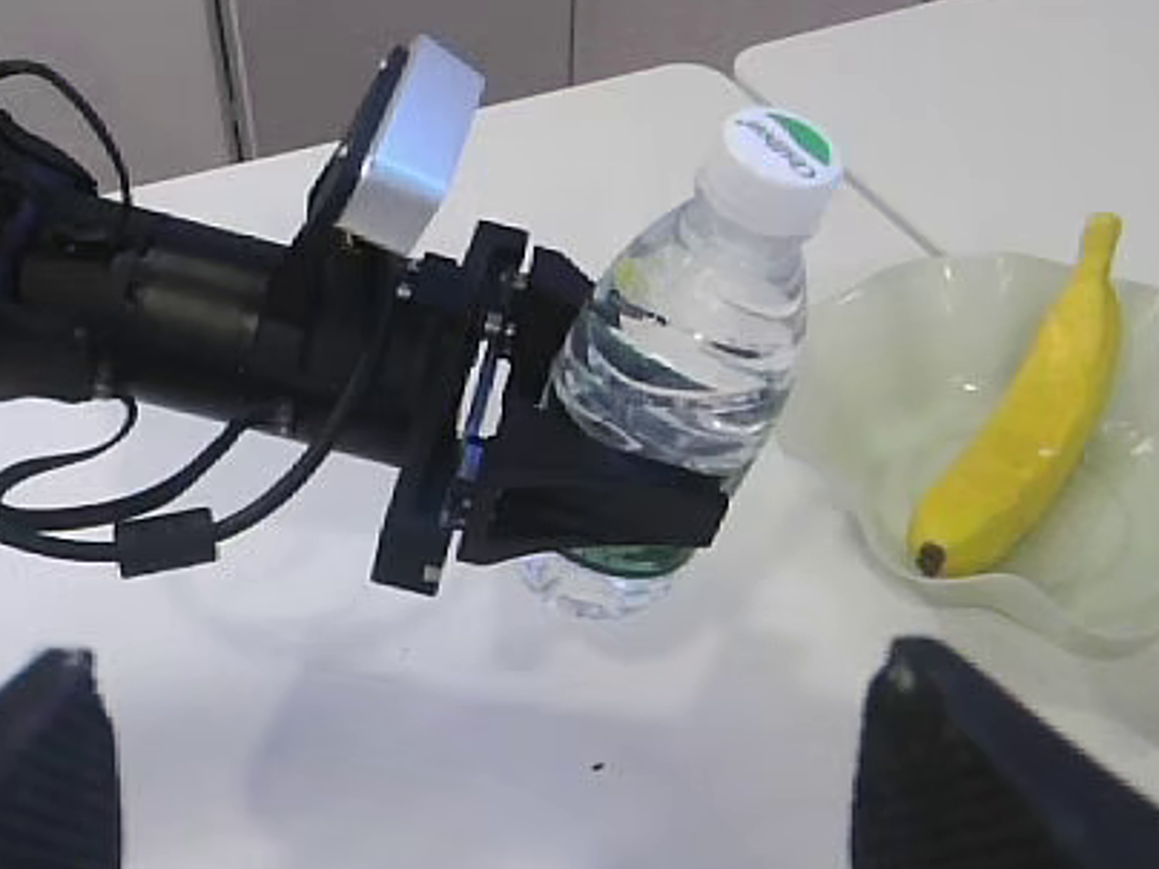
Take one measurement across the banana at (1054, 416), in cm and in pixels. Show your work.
Actual size ≈ 3.6 cm
Edges: (1009, 389), (1087, 436)
Size in the image = √((1087 − 1009)² + (436 − 389)²) = 91 px
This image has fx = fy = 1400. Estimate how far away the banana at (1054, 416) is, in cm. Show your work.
Distance = focal length × actual size / size in the image = 1400 × 3.6 / 91 = 55.4 cm
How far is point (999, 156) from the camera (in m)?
0.822
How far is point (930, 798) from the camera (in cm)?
10.2
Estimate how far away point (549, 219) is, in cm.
77.9
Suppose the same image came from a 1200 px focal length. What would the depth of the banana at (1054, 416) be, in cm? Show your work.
Distance = focal length × actual size / size in the image = 1200 × 3.6 / 91 = 47.5 cm
